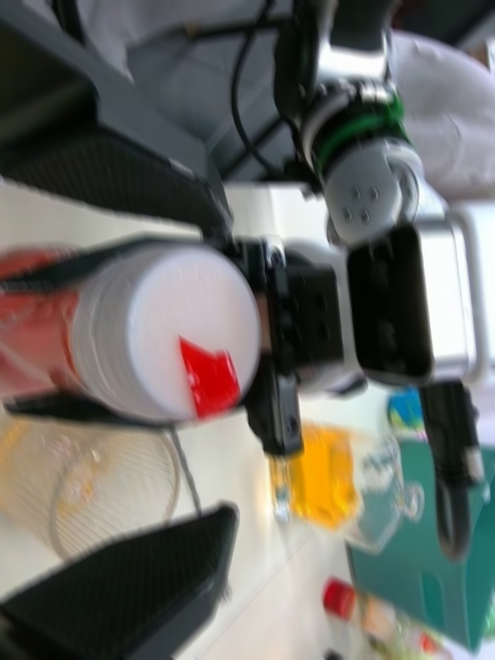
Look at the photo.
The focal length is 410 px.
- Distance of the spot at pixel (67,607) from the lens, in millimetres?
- 67 millimeters
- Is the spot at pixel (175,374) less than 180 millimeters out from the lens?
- yep
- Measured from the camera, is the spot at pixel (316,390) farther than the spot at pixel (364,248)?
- yep
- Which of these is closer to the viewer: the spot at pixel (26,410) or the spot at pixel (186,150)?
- the spot at pixel (186,150)
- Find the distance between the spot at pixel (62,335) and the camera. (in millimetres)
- 91 millimeters
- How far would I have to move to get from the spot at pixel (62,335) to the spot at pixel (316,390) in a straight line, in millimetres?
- 104 millimeters
